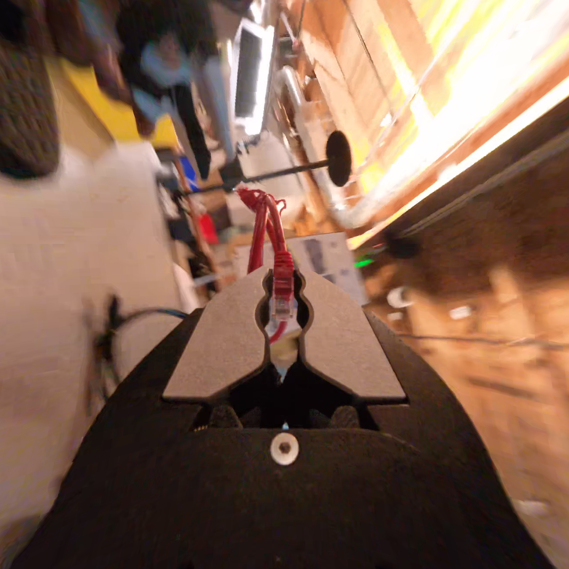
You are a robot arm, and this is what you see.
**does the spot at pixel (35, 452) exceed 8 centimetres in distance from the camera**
Yes

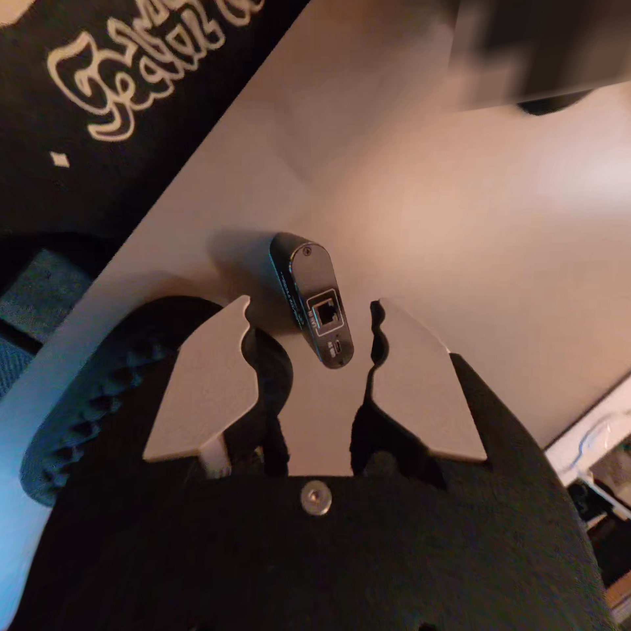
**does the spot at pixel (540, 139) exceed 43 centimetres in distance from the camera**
No

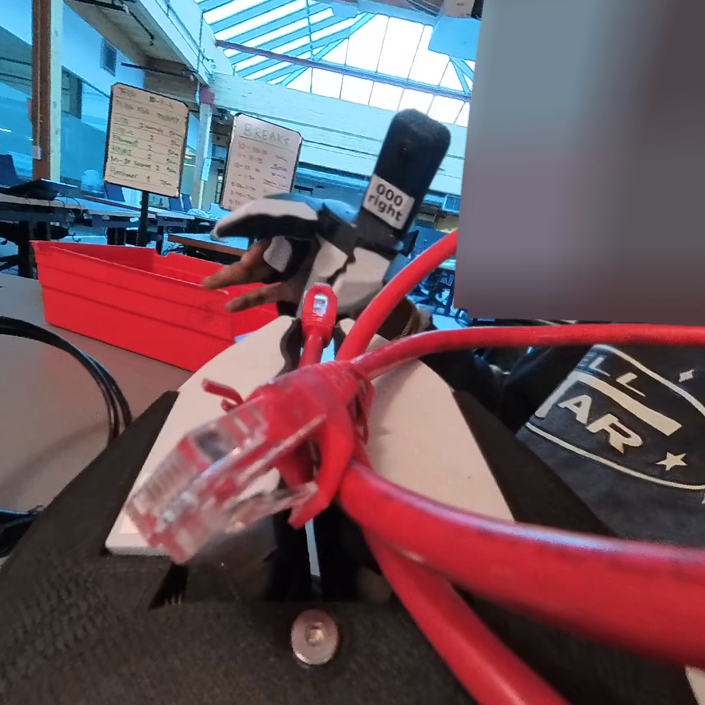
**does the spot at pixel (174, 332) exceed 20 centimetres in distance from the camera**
Yes

